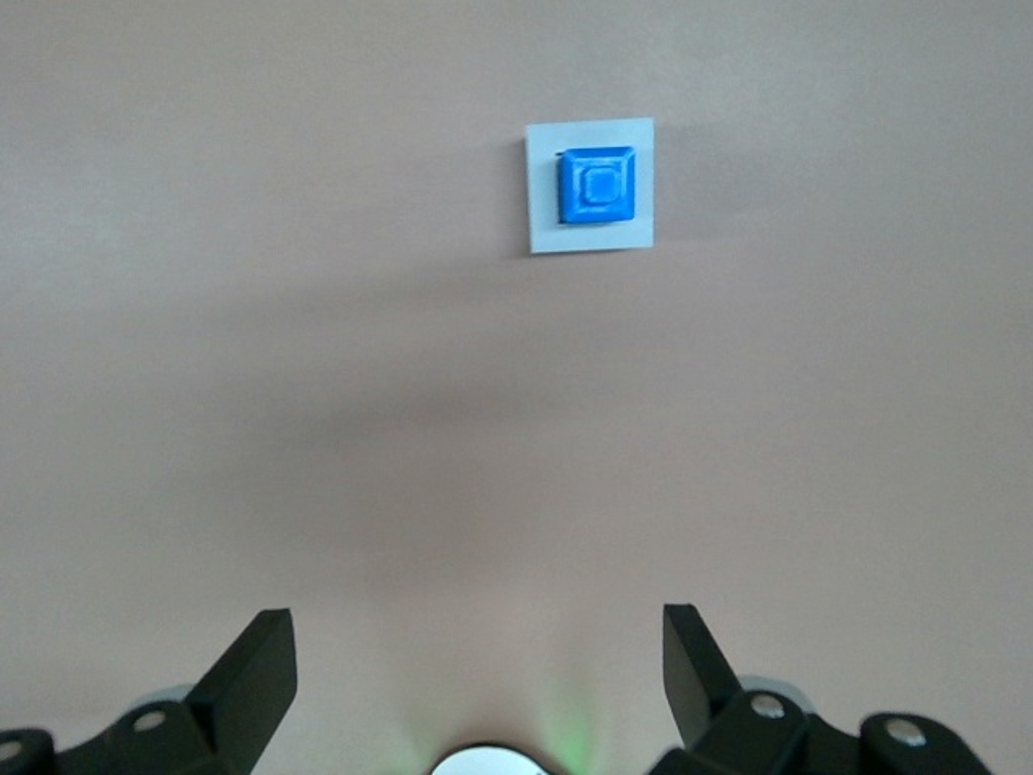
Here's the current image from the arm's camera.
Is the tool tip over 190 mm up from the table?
Yes.
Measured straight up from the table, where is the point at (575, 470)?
About 0 mm.
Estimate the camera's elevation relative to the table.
About 557 mm.
